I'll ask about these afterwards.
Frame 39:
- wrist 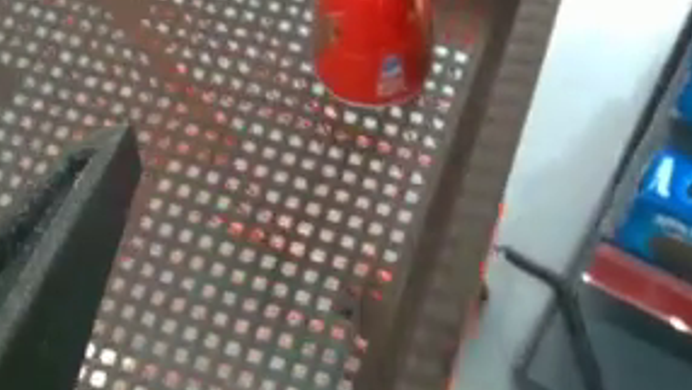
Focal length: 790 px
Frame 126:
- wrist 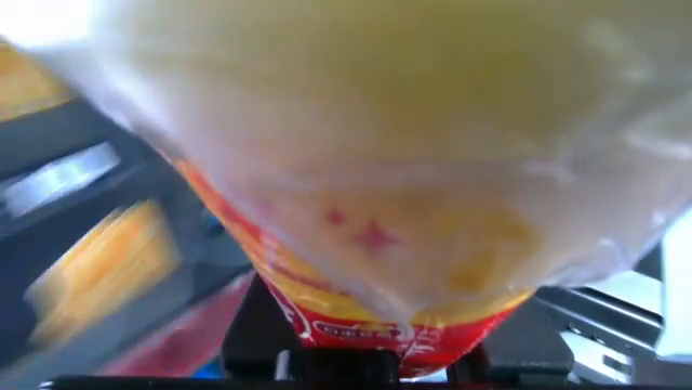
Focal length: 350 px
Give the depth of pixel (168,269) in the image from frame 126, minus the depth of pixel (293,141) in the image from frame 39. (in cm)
-15.6 centimeters
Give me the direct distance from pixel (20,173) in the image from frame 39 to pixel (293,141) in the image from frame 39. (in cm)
14.3 centimeters
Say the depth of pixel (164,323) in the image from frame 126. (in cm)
24.3 centimeters
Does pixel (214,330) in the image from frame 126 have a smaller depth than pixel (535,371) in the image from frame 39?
yes
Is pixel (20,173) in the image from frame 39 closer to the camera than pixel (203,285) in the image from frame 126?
no
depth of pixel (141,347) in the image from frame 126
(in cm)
23.4 centimeters
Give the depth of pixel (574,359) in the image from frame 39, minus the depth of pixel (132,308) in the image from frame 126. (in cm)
81.9 centimeters
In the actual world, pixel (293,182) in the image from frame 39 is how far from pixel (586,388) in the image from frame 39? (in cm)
77.6 centimeters
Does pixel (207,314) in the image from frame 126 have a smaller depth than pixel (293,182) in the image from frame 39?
yes
